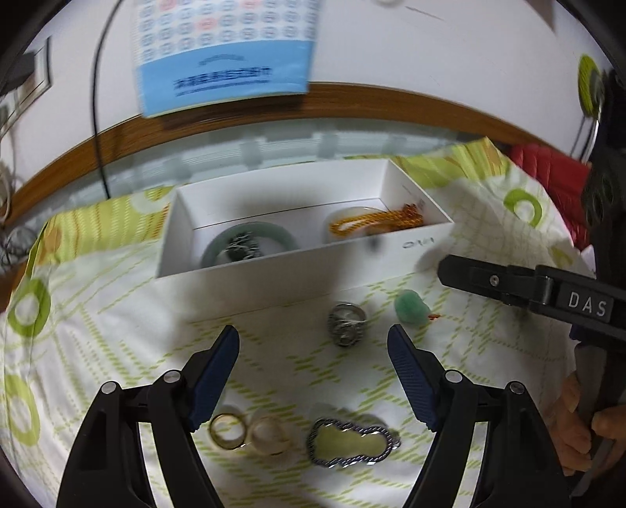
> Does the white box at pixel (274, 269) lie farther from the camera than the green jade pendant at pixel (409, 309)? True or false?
False
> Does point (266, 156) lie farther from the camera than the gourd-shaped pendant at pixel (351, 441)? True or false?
True
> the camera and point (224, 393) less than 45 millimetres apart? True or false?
False
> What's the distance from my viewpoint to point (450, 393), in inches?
About 2.4 inches
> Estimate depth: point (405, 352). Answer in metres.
About 0.088 metres
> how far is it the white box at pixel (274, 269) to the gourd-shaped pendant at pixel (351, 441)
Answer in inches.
About 3.8 inches
